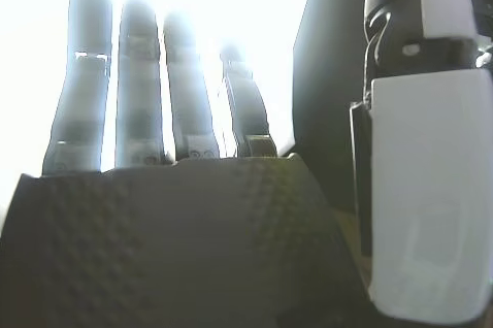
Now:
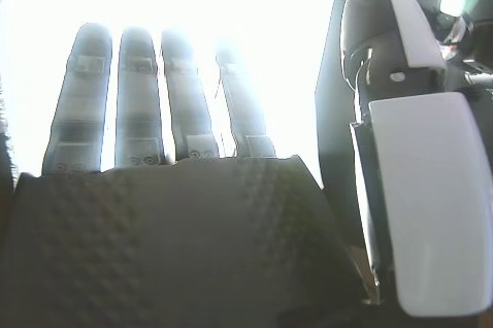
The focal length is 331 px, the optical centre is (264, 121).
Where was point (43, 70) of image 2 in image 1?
out of view
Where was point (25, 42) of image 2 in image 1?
out of view
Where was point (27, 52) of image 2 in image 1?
out of view
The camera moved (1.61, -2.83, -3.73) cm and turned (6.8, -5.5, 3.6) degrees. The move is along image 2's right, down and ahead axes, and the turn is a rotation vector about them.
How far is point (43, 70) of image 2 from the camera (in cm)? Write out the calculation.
In image 1: out of view, so can't triangulate
Depth by eye ≈ 34.9 cm
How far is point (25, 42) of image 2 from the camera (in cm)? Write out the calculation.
In image 1: out of view, so can't triangulate
Depth by eye ≈ 33.0 cm
